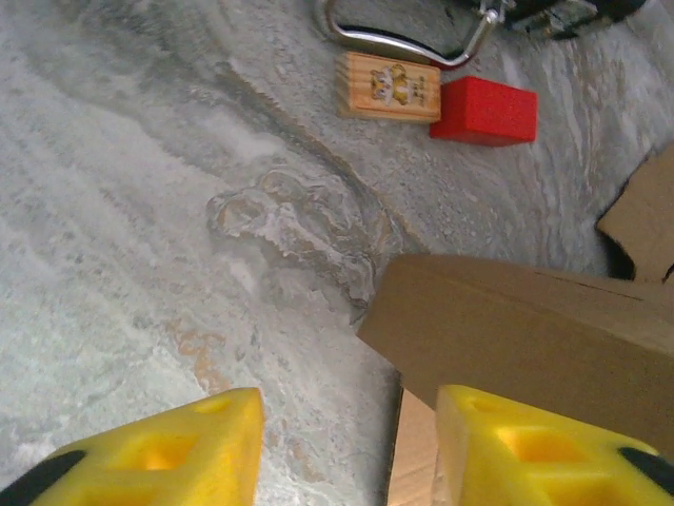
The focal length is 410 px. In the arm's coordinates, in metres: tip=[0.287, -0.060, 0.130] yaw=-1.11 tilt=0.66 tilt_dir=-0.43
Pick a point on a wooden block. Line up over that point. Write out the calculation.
Wooden block: pixel (382, 89)
Going straight down, the gripper lands at: (219, 316)
Offset right in the picture: about 0.079 m
Offset up in the picture: about 0.112 m
Picture right, in the arm's axes = (cos(yaw), sin(yaw)) = (cos(-1.11), sin(-1.11)) = (0.445, -0.896)
Picture up, in the arm's axes = (-sin(yaw), cos(yaw)) = (0.896, 0.445)
Move = offset right * picture right + offset up * picture up = 0.079 * (0.445, -0.896) + 0.112 * (0.896, 0.445) = (0.136, -0.021) m
New position = tip + move = (0.287, -0.060) + (0.136, -0.021) = (0.423, -0.081) m
Distance to move = sqrt(0.136^2 + (-0.021)^2) = 0.138 m
Lined up to begin with (within 0.02 m)? 0.138 >= 0.02, so no
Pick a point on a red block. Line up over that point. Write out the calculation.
Red block: pixel (488, 113)
Going straight down, the gripper lands at: (219, 316)
Offset right in the picture: about 0.140 m
Offset up in the picture: about 0.105 m
Picture right, in the arm's axes = (cos(yaw), sin(yaw)) = (cos(-1.11), sin(-1.11)) = (0.445, -0.896)
Picture up, in the arm's axes = (-sin(yaw), cos(yaw)) = (0.896, 0.445)
Move = offset right * picture right + offset up * picture up = 0.140 * (0.445, -0.896) + 0.105 * (0.896, 0.445) = (0.156, -0.079) m
New position = tip + move = (0.287, -0.060) + (0.156, -0.079) = (0.443, -0.139) m
Distance to move = sqrt(0.156^2 + (-0.079)^2) = 0.175 m
Lined up to begin with (within 0.02 m)? 0.175 >= 0.02, so no
